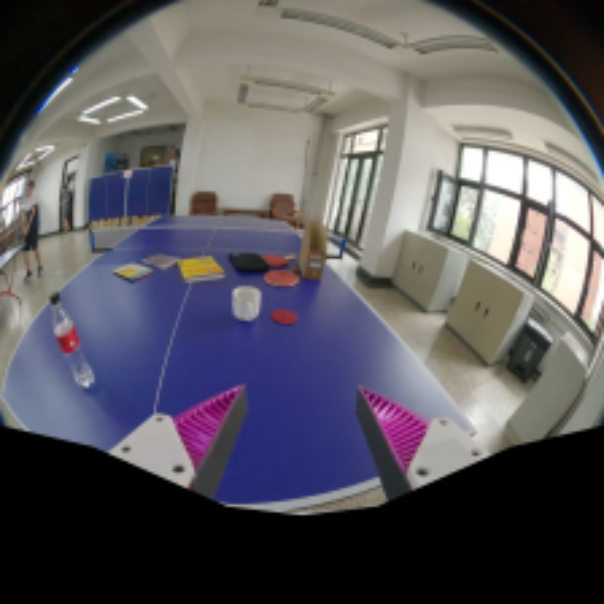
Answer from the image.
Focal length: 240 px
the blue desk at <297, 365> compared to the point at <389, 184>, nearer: The blue desk at <297, 365>
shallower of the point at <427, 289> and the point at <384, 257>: The point at <427, 289>
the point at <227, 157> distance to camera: 5.37 m
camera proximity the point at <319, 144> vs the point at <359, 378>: The point at <359, 378>
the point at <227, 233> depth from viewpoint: 1.79 m
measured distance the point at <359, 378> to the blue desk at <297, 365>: 0.17 m
